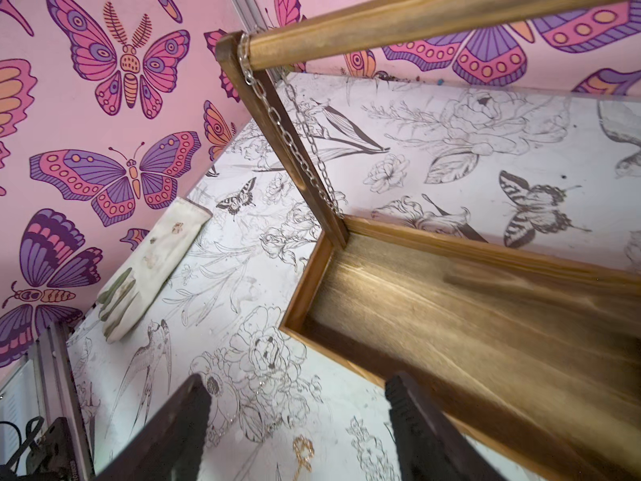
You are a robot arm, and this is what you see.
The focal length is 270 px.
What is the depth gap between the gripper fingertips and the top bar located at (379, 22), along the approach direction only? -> 3.1 in more.
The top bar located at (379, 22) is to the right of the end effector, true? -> Yep.
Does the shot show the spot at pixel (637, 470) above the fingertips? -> Nope.
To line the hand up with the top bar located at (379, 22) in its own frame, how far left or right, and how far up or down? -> You'd move 1.4 in to the right and 4.4 in up.
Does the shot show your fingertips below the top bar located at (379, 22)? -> Yep.
